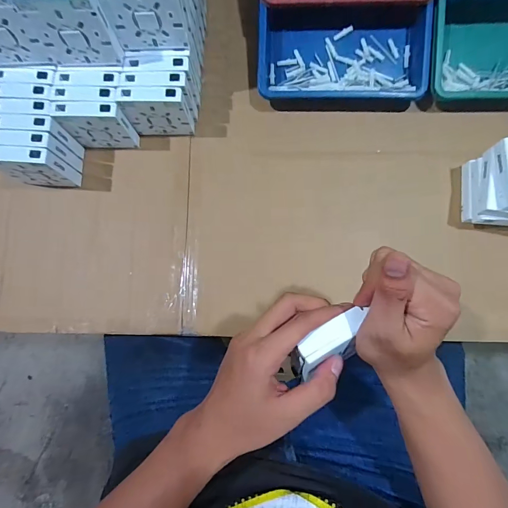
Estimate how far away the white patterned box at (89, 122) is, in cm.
46.6
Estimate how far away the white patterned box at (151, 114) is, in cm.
46.9
